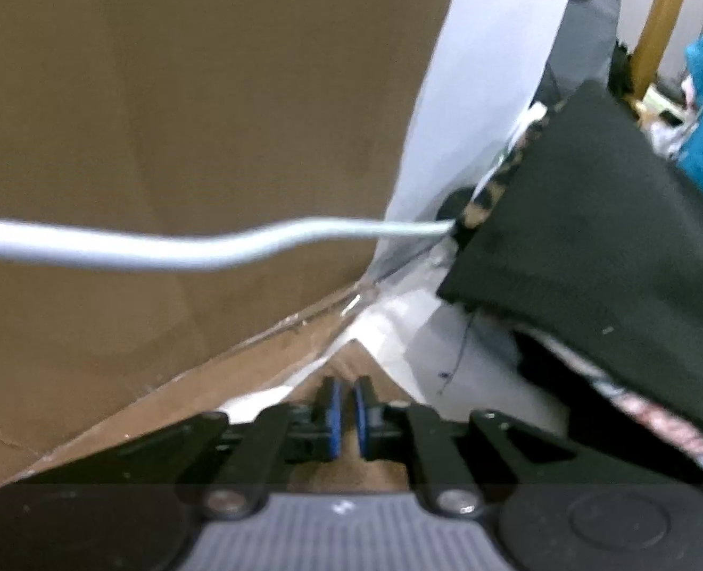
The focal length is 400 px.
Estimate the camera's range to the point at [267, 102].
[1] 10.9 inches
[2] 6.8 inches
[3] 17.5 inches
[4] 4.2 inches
[4] 4.2 inches
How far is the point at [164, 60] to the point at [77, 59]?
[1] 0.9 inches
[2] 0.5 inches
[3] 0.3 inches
[1] 0.9 inches
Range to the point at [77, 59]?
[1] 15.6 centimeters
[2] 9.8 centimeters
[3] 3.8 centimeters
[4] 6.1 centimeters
[4] 6.1 centimeters
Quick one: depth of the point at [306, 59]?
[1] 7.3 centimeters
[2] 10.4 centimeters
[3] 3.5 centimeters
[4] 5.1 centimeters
[2] 10.4 centimeters
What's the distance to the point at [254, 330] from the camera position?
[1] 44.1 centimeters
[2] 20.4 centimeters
[2] 20.4 centimeters
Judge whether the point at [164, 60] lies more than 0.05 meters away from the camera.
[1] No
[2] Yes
[2] Yes
